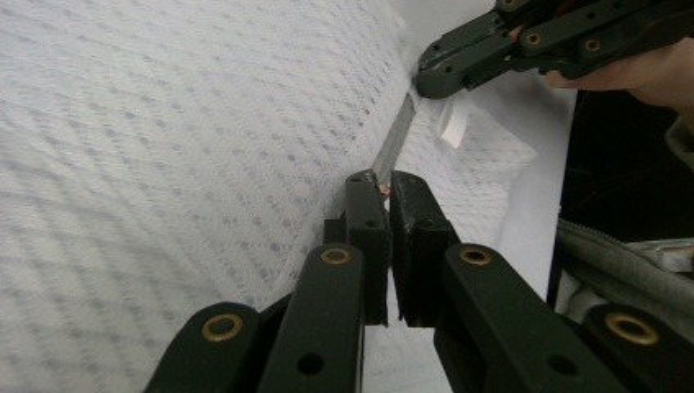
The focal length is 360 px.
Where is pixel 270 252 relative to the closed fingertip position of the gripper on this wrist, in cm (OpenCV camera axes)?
(-3.3, 1.5, -0.2)

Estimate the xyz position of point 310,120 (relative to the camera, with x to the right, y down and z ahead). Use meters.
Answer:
(-0.013, -0.028, 0.129)

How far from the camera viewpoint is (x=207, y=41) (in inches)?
4.50

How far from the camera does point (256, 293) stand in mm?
104

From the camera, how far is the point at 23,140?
0.270ft

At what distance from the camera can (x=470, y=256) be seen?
73 millimetres

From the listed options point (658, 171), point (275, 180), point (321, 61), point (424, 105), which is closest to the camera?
point (275, 180)

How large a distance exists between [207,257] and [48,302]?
3.5 centimetres

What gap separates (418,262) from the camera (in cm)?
7.9

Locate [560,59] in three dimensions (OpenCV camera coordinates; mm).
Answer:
(89, -57, 147)

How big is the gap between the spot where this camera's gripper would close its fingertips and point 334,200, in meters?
0.021

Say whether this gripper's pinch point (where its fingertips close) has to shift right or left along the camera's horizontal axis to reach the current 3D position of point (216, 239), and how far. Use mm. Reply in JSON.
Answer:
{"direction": "left", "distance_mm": 47}

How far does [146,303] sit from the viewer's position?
0.088 metres

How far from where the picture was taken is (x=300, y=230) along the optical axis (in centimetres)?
11.7

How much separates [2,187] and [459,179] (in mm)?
159

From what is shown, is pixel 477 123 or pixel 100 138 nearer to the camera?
pixel 100 138

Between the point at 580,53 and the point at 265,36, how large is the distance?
12.3 cm

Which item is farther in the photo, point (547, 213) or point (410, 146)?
point (547, 213)

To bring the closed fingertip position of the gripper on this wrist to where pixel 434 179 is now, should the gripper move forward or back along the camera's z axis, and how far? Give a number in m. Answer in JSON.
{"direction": "forward", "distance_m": 0.049}

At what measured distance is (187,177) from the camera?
10.1 centimetres

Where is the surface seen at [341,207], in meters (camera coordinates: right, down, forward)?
(-0.002, 0.004, 0.126)

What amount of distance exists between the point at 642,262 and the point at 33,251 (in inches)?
15.24

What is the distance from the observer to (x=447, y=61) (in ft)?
0.498

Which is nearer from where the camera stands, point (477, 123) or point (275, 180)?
point (275, 180)

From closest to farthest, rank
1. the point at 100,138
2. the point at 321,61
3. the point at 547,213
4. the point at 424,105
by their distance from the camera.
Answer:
the point at 100,138 → the point at 321,61 → the point at 424,105 → the point at 547,213

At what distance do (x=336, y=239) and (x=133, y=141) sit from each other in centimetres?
6.1

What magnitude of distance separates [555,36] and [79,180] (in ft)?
0.556
